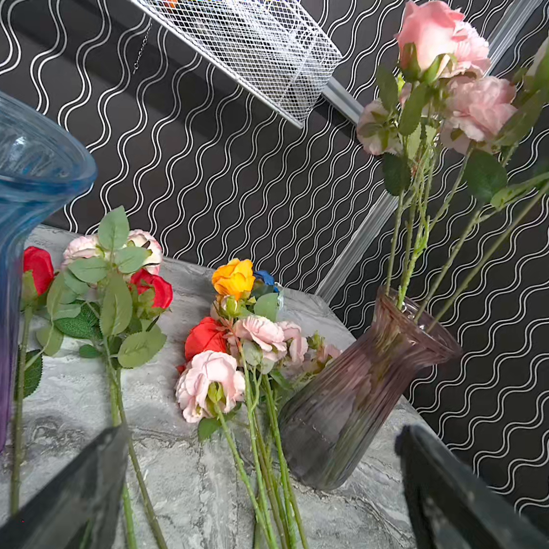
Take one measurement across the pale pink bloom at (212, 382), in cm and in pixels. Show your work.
Actual span ≈ 7.2 cm
Edges: (176, 394), (242, 373)
Span in pixels = √((242 − 176)² + (394 − 373)²) = 69 px
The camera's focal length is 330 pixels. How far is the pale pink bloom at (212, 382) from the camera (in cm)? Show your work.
Depth = focal length × actual span / span in pixels = 330 × 7.2 / 69 = 34.4 cm
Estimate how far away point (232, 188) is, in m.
0.649
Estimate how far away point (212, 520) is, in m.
0.285
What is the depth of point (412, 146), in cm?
31.9
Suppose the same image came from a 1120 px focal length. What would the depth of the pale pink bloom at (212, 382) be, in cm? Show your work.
Depth = focal length × actual span / span in pixels = 1120 × 7.2 / 69 = 116.9 cm
